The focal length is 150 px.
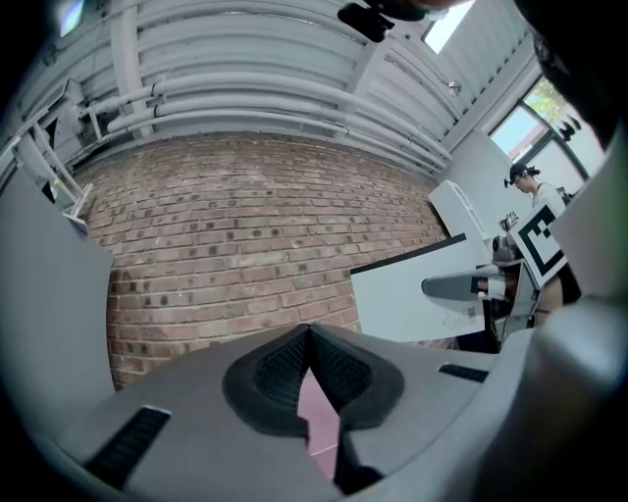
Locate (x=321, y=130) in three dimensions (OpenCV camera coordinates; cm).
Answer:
(7.4, -114.2, 116.8)

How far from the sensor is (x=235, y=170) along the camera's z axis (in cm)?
73.4

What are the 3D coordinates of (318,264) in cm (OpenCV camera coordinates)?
(2.2, 5.5, 64.3)

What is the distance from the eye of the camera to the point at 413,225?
1.034 meters

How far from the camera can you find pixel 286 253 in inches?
24.39

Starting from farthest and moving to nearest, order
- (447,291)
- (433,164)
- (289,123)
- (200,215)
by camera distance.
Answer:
1. (433,164)
2. (289,123)
3. (200,215)
4. (447,291)

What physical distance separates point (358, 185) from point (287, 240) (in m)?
0.715

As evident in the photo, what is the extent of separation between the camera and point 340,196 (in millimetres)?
885

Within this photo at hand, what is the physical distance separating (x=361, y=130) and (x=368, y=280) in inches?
61.24

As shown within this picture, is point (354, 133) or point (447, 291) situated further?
point (354, 133)

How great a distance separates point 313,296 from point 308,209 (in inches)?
17.44

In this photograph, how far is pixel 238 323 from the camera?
456 millimetres

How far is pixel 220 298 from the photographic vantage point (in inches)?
18.43

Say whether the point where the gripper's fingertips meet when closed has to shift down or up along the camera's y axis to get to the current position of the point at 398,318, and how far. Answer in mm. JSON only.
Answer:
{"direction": "down", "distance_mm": 47}

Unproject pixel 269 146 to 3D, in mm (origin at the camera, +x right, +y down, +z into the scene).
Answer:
(-319, -764, 919)

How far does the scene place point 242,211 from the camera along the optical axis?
640 millimetres

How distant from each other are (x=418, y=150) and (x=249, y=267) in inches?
85.03

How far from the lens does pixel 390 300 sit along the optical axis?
207 mm

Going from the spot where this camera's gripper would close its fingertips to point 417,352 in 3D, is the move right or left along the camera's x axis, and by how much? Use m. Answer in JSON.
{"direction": "right", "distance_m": 0.042}

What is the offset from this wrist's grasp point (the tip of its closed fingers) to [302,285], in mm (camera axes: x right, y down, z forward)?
(-51, 84, 473)

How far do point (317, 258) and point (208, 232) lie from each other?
1.596 feet

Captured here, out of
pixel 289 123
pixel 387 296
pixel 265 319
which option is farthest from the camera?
pixel 289 123

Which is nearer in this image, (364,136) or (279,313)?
(279,313)

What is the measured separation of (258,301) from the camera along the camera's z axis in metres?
0.507

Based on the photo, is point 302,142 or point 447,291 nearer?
point 447,291

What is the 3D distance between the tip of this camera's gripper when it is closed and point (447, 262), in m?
0.174
